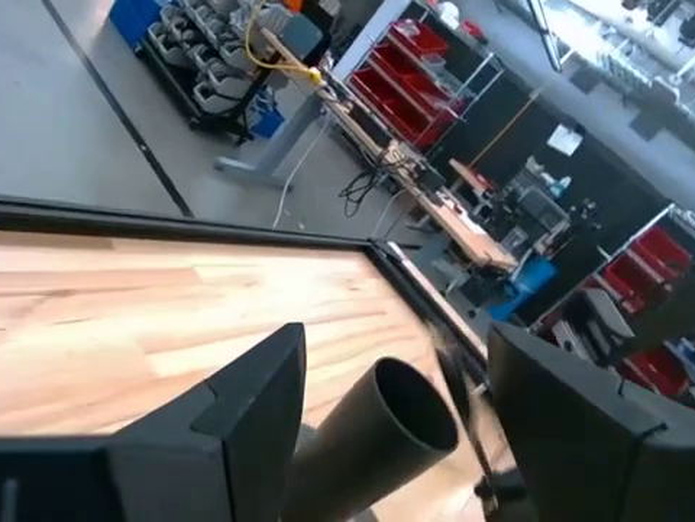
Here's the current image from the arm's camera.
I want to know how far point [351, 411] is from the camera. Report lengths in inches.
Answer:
Roughly 12.0 inches
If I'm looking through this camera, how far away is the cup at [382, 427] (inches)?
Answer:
Roughly 11.2 inches
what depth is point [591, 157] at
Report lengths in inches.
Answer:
Roughly 168.8 inches
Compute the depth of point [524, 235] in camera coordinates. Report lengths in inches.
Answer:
Roughly 101.3 inches
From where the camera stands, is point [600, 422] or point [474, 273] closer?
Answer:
Point [600, 422]
